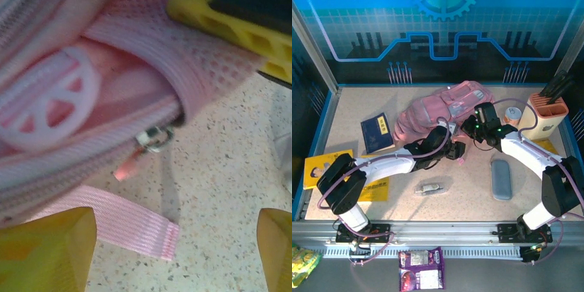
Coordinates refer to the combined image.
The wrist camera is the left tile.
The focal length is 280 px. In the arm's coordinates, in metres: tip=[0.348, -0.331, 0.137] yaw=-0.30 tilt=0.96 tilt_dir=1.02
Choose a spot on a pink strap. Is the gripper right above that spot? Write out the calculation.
Pink strap: pixel (137, 225)
Going straight down, the gripper lands at: (122, 237)
Gap right in the image ≈ 0.010 m
Gap up in the image ≈ 0.009 m
Image right, in the arm's axes = (cos(yaw), sin(yaw)) = (cos(-0.30), sin(-0.30)) = (0.955, -0.296)
Image up, in the arm's axes = (-sin(yaw), cos(yaw)) = (0.296, 0.955)
Move = gap right × image right + gap up × image up = 0.010 × (0.955, -0.296) + 0.009 × (0.296, 0.955) = (0.012, 0.006) m
Goal = tip + move = (0.348, -0.331) + (0.012, 0.006) = (0.360, -0.325) m
Length of the move = √(0.012² + 0.006²) = 0.013 m
Lined up (within 0.02 m)? 0.013 < 0.02, so yes
